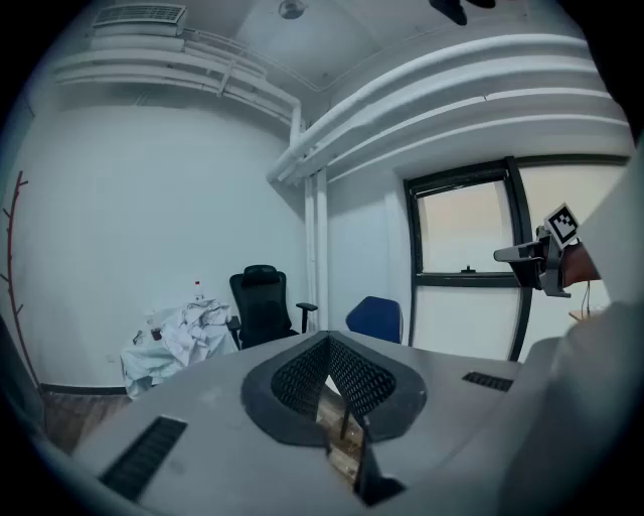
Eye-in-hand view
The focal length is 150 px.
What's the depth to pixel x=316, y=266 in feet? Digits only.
4.5
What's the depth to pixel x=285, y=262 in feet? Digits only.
5.1
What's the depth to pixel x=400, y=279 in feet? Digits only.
3.3
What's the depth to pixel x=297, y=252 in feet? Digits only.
5.5
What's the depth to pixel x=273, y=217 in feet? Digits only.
4.9
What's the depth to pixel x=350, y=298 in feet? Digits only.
4.4
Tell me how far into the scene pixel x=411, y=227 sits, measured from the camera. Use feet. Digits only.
3.8
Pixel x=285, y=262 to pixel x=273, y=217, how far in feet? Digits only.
1.6
